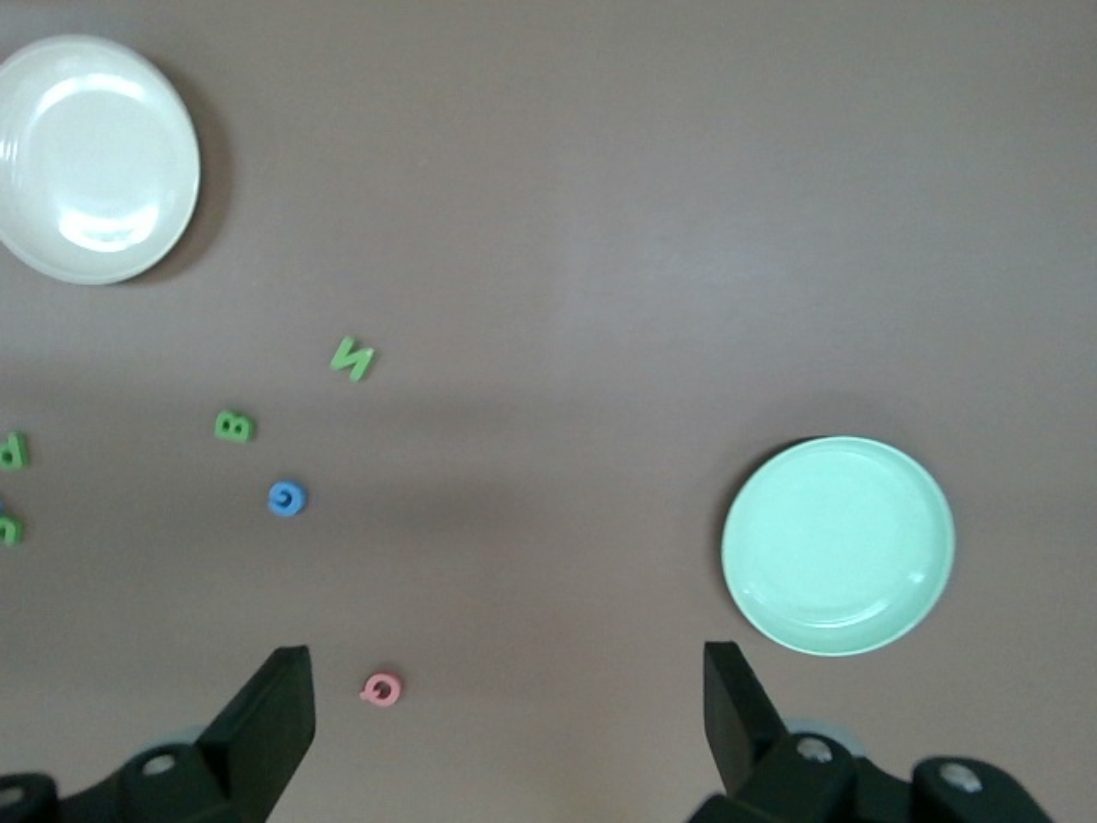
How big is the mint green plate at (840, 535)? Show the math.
Real span ≈ 20.0 cm
Opposite edges: (722, 546), (953, 546)
Span in the image = 953 − 722 = 231 px
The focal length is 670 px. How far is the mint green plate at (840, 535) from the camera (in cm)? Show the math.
Depth = focal length × real span / span in the image = 670 × 20.0 / 231 = 58.0 cm
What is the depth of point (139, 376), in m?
0.60
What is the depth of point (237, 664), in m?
0.63
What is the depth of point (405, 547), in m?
0.61
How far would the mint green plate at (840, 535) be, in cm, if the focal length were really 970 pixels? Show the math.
Depth = focal length × real span / span in the image = 970 × 20.0 / 231 = 84.0 cm
